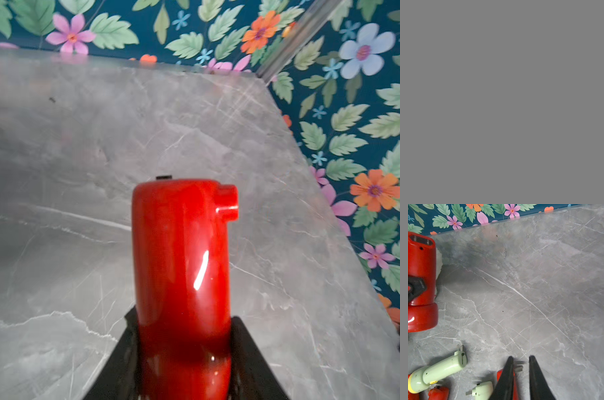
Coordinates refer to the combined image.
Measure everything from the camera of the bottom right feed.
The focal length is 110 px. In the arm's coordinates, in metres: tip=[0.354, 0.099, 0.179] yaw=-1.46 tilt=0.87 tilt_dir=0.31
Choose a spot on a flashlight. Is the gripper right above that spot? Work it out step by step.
Flashlight: at (418, 272)
Going straight down, the gripper lands at: (536, 353)
Gap right in the image ≈ -0.119 m
Gap up in the image ≈ 0.089 m
Image right, in the arm's axes = (cos(yaw), sin(yaw)) = (cos(-1.46), sin(-1.46)) = (0.111, -0.994)
Image up, in the arm's axes = (-sin(yaw), cos(yaw)) = (0.994, 0.111)
Move = gap right × image right + gap up × image up = -0.119 × (0.111, -0.994) + 0.089 × (0.994, 0.111) = (0.075, 0.128) m
New position = tip + move = (0.354, 0.099) + (0.075, 0.128) = (0.429, 0.227) m
Length of the move = √(0.075² + 0.128²) = 0.148 m
Lined up (within 0.02 m)? 0.148 ≥ 0.02, so no
